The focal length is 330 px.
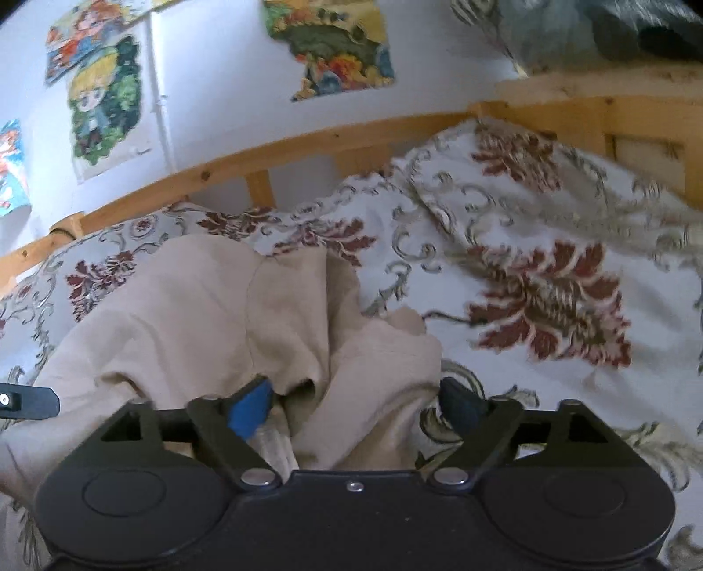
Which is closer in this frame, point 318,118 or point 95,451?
point 95,451

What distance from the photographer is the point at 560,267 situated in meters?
0.25

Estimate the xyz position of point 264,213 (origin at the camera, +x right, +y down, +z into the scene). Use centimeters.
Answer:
(-18.6, -18.0, 63.1)

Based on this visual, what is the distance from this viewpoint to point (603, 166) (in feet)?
1.11

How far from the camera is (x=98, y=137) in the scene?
56.7 centimetres

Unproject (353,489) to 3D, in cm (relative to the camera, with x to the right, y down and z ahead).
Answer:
(-0.1, 3.4, 5.4)

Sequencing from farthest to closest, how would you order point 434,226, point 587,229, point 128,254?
point 128,254
point 434,226
point 587,229

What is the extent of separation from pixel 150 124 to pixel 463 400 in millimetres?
853

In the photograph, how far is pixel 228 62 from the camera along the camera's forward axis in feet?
1.84

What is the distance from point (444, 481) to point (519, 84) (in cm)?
74.1

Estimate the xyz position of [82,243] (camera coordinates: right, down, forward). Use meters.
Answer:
(-0.546, -0.119, 0.479)

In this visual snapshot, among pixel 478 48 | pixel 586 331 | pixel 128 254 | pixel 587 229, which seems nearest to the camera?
pixel 586 331

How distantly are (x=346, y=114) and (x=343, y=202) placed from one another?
0.885 ft

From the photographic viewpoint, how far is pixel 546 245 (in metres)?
0.28

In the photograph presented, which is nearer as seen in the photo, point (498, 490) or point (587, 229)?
point (498, 490)

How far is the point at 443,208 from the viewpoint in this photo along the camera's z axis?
0.41 m

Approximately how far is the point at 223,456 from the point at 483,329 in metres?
0.23

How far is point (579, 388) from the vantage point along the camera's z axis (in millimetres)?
164

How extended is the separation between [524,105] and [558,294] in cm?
50.3

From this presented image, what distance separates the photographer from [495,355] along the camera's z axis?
0.22m

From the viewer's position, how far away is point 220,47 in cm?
54.1

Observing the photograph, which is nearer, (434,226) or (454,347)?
(454,347)

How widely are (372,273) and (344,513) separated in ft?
1.14
